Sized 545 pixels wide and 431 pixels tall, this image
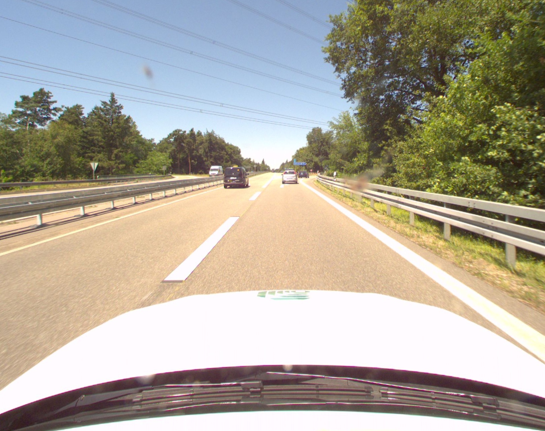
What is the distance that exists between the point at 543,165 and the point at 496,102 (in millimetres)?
2933

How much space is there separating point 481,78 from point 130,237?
31.7 feet

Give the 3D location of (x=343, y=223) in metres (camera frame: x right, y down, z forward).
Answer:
(1.99, 0.20, 9.11)

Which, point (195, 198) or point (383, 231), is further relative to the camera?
point (195, 198)

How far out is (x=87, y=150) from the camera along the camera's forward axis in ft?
243

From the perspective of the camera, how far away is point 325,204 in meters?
13.7

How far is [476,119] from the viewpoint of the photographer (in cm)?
829

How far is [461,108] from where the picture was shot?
9282 millimetres

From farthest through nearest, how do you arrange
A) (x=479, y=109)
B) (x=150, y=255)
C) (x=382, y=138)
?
(x=382, y=138)
(x=479, y=109)
(x=150, y=255)

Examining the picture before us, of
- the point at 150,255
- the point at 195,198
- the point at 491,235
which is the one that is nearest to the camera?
the point at 491,235

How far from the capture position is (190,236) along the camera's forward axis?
7741 mm

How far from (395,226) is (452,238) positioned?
4.34ft

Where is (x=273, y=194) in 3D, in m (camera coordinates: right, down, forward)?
(0.07, -1.37, 20.37)

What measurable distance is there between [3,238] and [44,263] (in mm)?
3261

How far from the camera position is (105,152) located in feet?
213

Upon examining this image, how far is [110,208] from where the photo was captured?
13.4 m

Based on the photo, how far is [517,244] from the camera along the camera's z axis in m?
4.65

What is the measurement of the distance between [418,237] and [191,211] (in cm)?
804

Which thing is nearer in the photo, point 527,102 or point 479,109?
point 527,102

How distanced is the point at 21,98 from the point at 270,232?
8046cm

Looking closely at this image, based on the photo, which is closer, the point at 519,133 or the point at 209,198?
the point at 519,133

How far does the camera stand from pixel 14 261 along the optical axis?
5935 millimetres

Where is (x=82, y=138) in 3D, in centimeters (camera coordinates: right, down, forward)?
(-4371, -1774, 7420)
